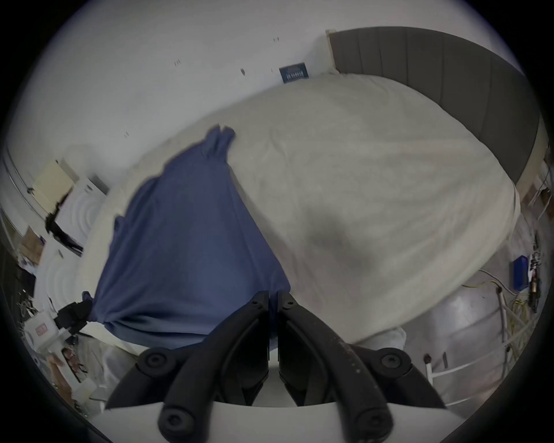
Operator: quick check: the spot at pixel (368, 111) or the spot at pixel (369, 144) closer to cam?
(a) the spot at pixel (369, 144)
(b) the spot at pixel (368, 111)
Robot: a
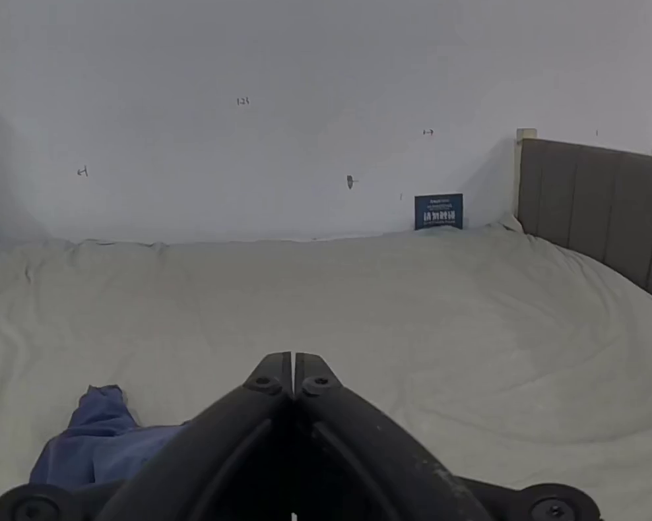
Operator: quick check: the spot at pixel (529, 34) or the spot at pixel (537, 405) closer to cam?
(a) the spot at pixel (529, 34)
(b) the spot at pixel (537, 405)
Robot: b
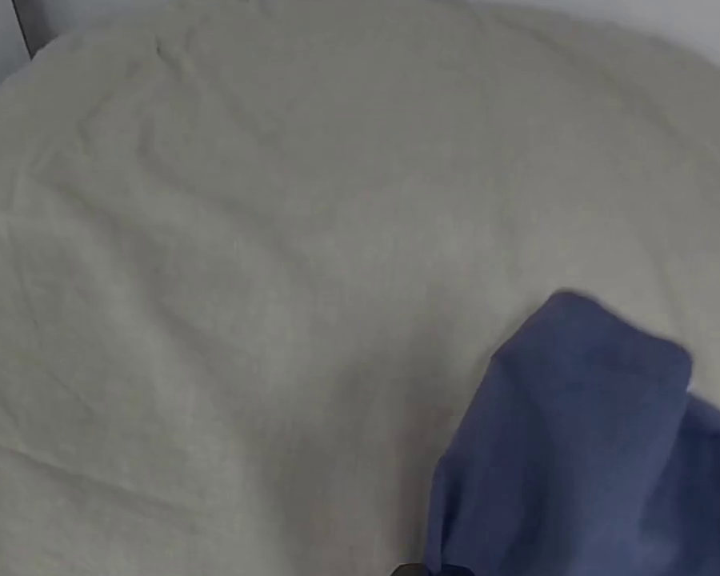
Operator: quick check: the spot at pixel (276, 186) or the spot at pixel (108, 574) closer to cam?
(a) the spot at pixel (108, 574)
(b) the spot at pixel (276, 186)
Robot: a
